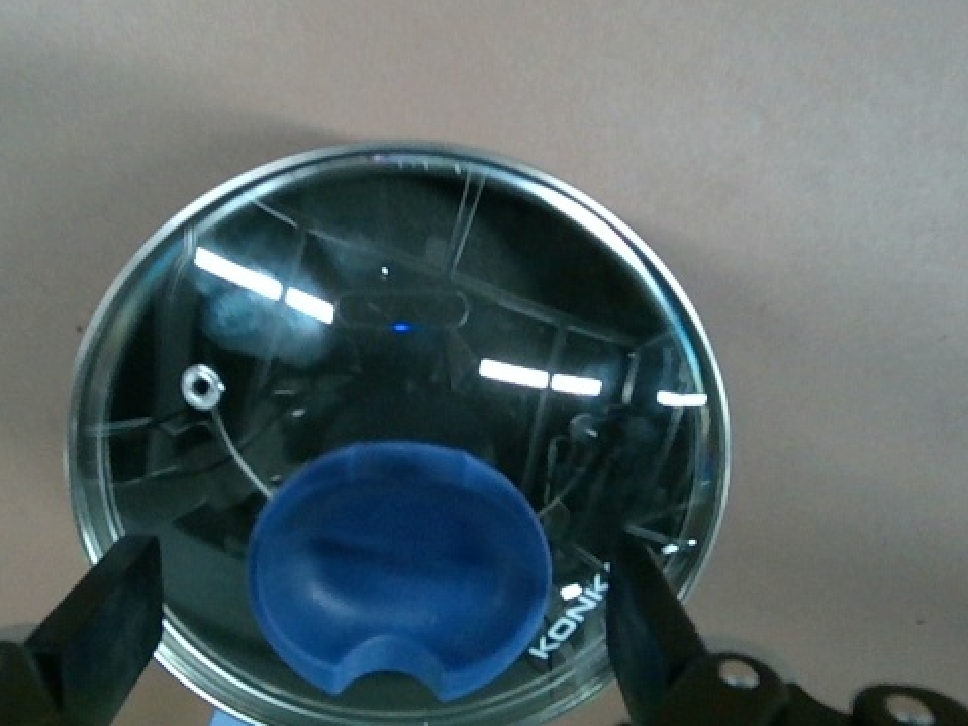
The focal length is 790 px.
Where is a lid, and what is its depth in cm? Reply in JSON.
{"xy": [431, 296], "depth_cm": 20.0}
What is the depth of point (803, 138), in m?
0.268
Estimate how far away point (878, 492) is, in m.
0.298
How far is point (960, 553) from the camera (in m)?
0.304
